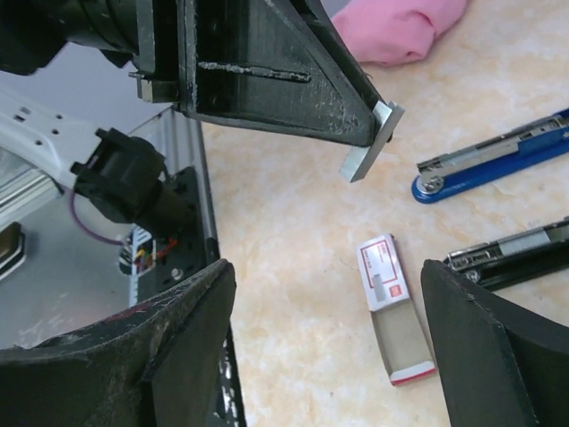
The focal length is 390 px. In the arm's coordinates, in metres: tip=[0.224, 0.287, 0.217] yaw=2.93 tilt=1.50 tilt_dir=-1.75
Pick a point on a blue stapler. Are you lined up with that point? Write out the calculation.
Blue stapler: pixel (560, 133)
Going straight down, the gripper lands at: (431, 384)
Offset right in the image ≈ 0.149 m
Offset up in the image ≈ 0.191 m
Image right, in the arm's axes = (cos(yaw), sin(yaw)) = (cos(2.93), sin(2.93)) = (-0.978, 0.210)
Image up, in the arm's axes = (-sin(yaw), cos(yaw)) = (-0.210, -0.978)
Move = offset right · image right + offset up · image up = 0.149 · (-0.978, 0.210) + 0.191 · (-0.210, -0.978) = (-0.186, -0.156) m
New position = tip + move = (0.224, 0.287) + (-0.186, -0.156) = (0.038, 0.131) m
Distance to move = √((-0.186)² + (-0.156)²) = 0.243 m
Lined up (within 0.02 m)? 0.243 ≥ 0.02, so no
